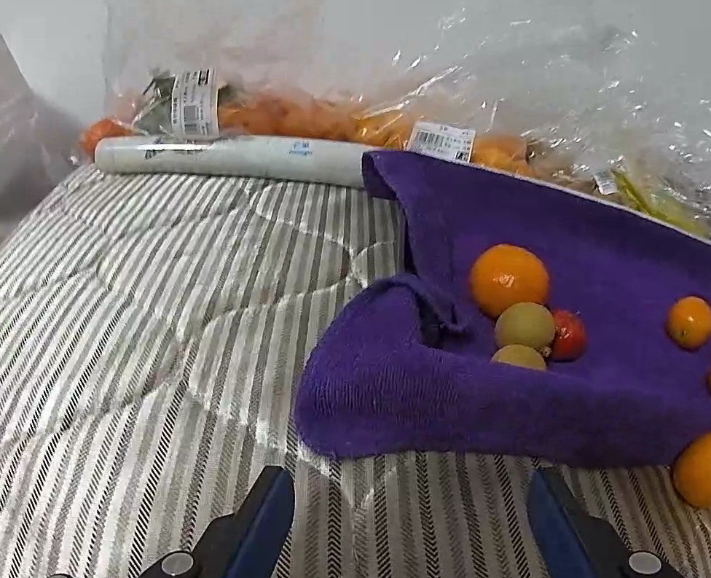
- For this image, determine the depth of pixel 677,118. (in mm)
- 348 millimetres.
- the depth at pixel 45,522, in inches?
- 4.3 inches.
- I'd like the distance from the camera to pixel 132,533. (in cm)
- 11.5 centimetres.
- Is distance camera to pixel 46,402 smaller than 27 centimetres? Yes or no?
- Yes.
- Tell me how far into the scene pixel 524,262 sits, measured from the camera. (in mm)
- 208 millimetres.
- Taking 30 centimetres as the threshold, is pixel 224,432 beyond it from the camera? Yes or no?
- No.
